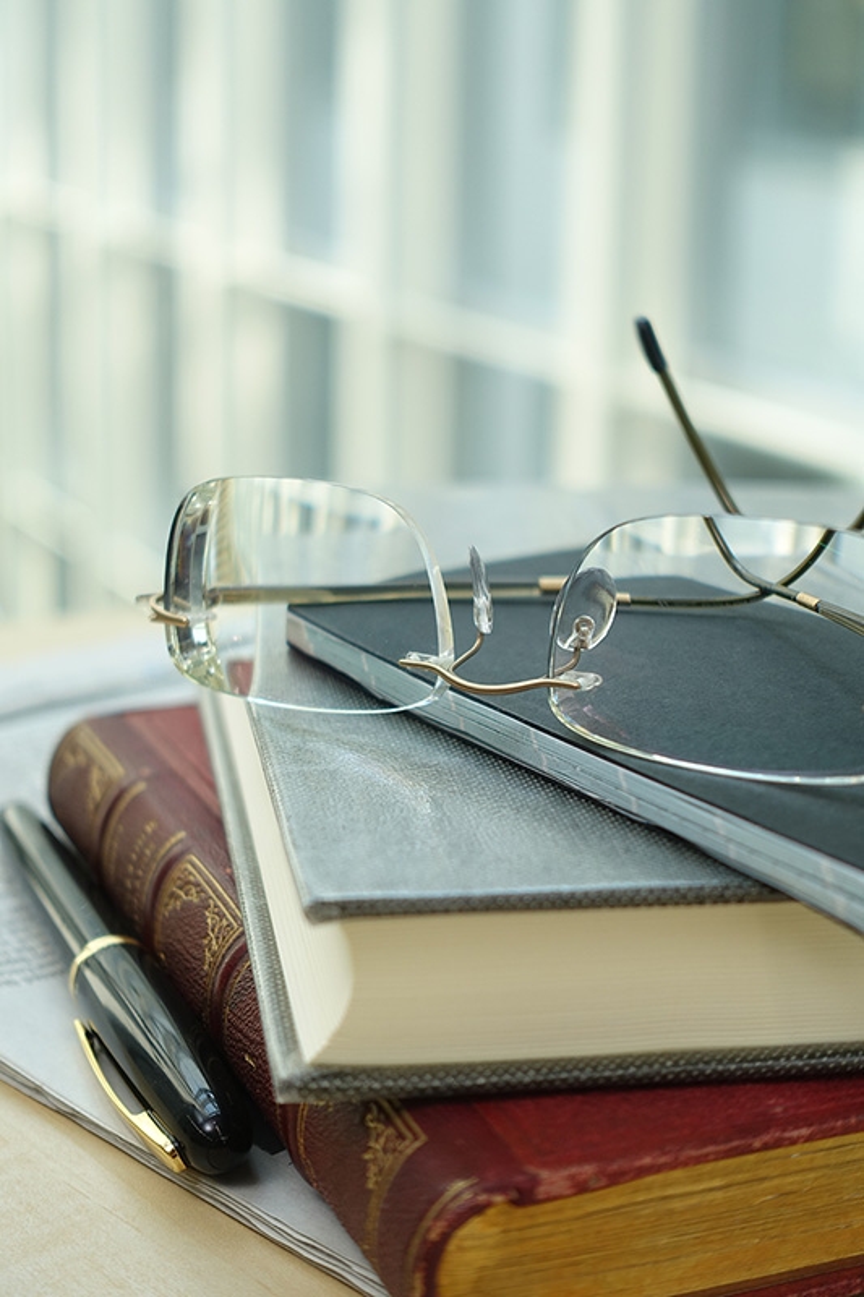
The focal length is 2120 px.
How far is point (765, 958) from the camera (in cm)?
31.3
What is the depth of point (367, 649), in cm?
37.3
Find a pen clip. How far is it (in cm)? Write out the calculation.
Position in the image: (133, 1119)
Edges: (75, 1018), (179, 1171)
Span in pixels = √((179 - 75)² + (1171 - 1018)²) = 185 px
True span ≈ 3.0 cm
Depth = focal length · true span / span in pixels = 2120 · 3.0 / 185 = 34.4 cm
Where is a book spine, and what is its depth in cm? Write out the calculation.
Position in the image: (166, 868)
Edges: (98, 719), (276, 1124)
Span in pixels = √((276 - 98)² + (1124 - 719)²) = 442 px
True span ≈ 8.3 cm
Depth = focal length · true span / span in pixels = 2120 · 8.3 / 442 = 39.8 cm
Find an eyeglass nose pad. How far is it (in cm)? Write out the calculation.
Position in the image: (589, 610)
Edges: (573, 650), (602, 568)
Span in pixels = √((602 - 573)² + (650 - 568)²) = 87 px
True span ≈ 1.5 cm
Depth = focal length · true span / span in pixels = 2120 · 1.5 / 87 = 36.6 cm
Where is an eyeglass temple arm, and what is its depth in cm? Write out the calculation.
Position in the image: (683, 414)
Edges: (637, 318), (731, 513)
Span in pixels = √((731 - 637)² + (513 - 318)²) = 216 px
True span ≈ 5.3 cm
Depth = focal length · true span / span in pixels = 2120 · 5.3 / 216 = 52.0 cm
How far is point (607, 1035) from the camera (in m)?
0.310
